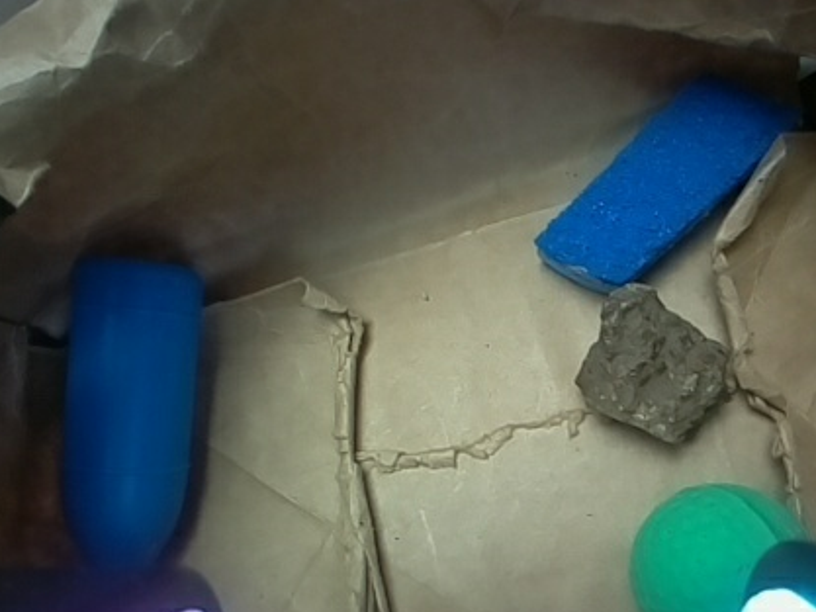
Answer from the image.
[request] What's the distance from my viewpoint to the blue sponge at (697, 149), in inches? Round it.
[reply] 6
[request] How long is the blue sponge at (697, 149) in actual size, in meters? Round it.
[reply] 0.07
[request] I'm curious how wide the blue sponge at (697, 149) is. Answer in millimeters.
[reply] 27
